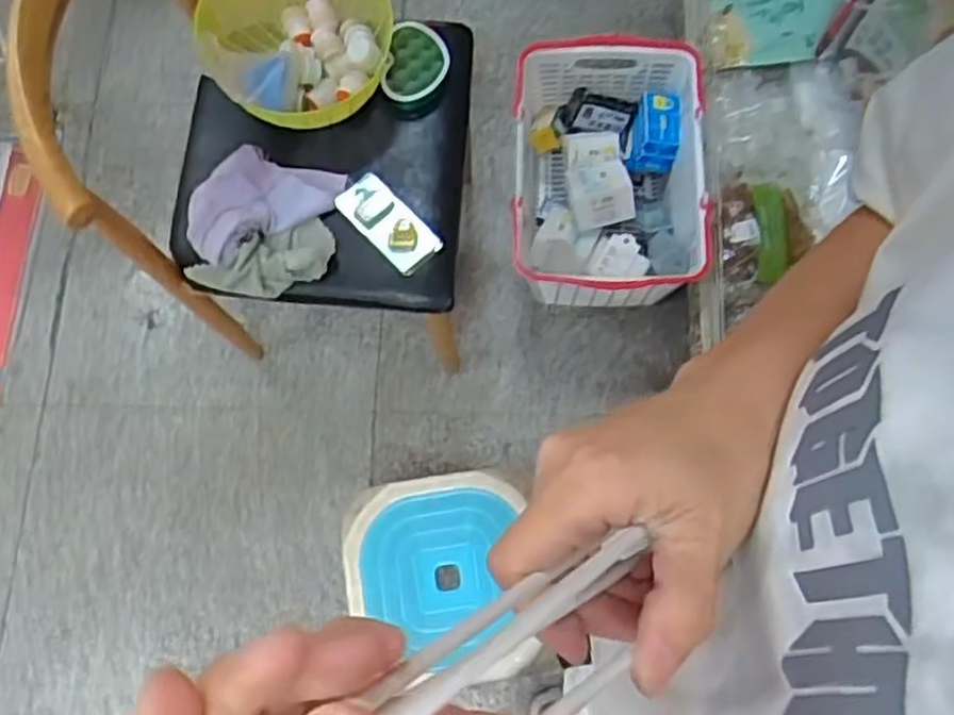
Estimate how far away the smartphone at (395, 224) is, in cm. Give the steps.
Edges: (350, 186), (425, 260)
Physical size parallel to the image plane ≈ 14.5 cm
Size in the image = √((425 - 350)² + (260 - 186)²) = 105 px
Focal length ≈ 810 px
Distance = focal length · physical size / size in the image = 810 · 14.5 / 105 = 111.9 cm
